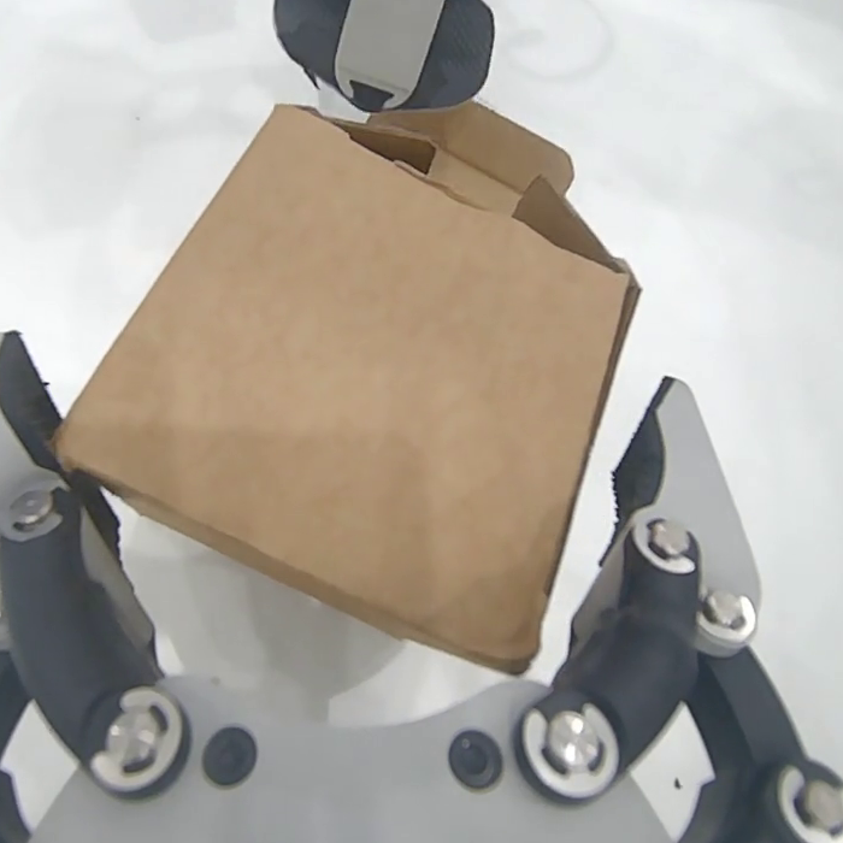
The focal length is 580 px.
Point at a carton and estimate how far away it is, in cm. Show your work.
Pixel: (357, 388)
Opposite edges: (181, 246), (590, 445)
Size in pixels = √((590 − 181)² + (445 − 246)²) = 455 px
Physical size ≈ 7.9 cm
Distance = focal length × physical size ÷ size in pixels = 580 × 7.9 ÷ 455 = 10.1 cm
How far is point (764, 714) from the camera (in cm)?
7.2
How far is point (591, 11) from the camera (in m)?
0.275
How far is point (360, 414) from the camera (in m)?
0.093
